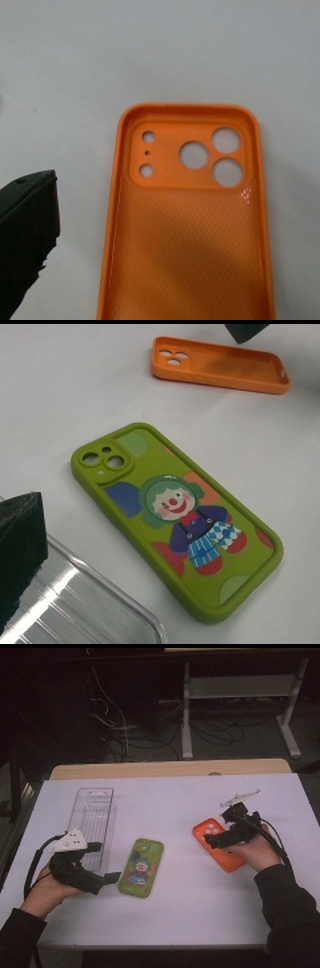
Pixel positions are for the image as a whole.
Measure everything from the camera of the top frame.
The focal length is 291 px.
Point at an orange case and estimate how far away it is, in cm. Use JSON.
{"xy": [187, 226], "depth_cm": 14.4}
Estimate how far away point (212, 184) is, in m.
0.152
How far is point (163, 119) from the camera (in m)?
0.166
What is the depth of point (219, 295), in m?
0.132
